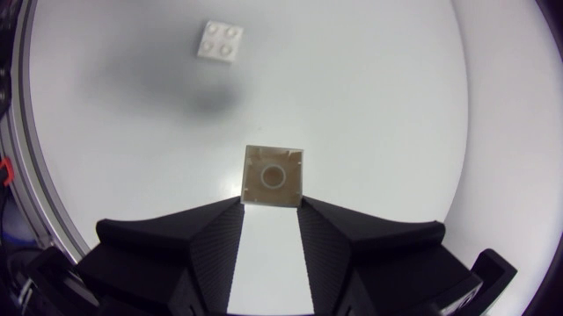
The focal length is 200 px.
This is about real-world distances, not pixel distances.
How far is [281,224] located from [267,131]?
11.2cm

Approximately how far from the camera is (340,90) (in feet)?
0.681

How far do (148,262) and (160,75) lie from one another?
0.162 meters

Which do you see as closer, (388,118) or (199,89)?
(199,89)

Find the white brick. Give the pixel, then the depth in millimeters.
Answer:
[220,39], 142 millimeters

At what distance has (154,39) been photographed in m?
0.138

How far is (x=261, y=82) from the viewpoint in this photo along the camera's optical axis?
0.180 meters

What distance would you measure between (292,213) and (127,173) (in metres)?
0.188

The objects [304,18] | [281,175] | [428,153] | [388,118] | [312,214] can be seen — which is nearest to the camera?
[312,214]

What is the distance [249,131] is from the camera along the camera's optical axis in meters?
0.188

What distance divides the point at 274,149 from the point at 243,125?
88 mm

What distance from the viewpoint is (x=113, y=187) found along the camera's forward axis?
0.156 metres

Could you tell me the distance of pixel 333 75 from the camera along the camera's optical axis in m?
0.200

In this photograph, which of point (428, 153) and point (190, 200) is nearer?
point (190, 200)

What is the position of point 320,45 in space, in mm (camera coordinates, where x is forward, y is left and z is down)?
(187, -49, -108)

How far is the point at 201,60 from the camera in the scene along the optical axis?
0.158 meters

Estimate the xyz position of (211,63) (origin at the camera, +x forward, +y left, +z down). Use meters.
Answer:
(0.161, 0.056, -0.075)

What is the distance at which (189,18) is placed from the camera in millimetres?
143
